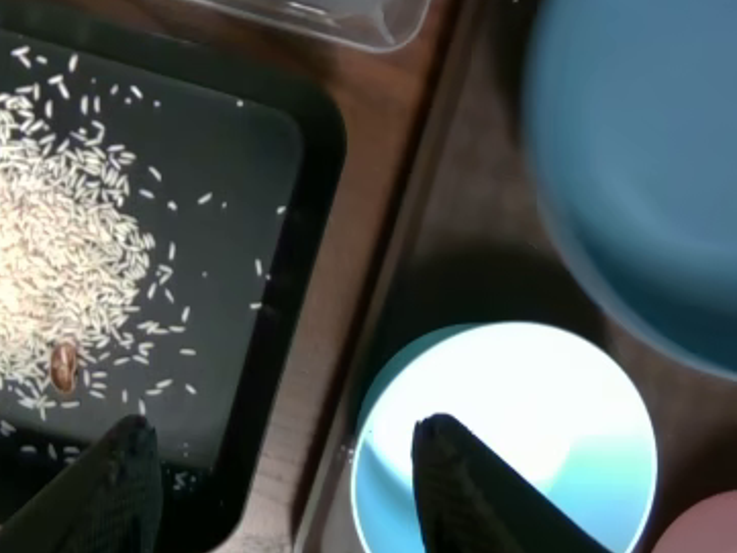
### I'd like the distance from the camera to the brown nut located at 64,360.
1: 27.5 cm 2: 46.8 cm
1

